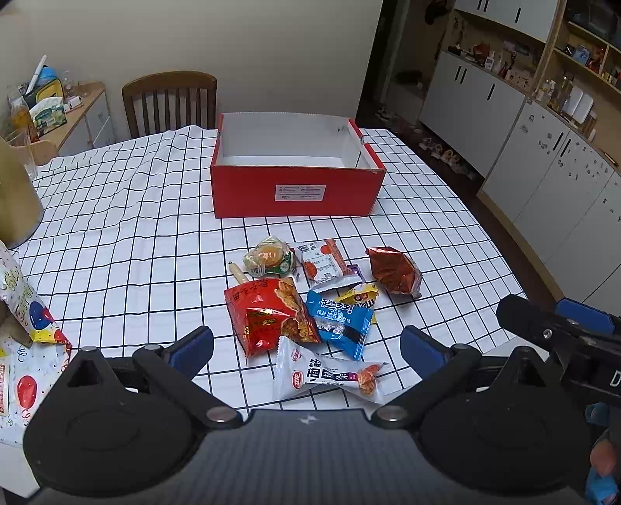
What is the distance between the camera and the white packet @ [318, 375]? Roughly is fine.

29 cm

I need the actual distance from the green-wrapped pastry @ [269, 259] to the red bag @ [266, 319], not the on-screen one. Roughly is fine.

10 cm

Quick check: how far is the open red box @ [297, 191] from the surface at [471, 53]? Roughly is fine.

269 cm

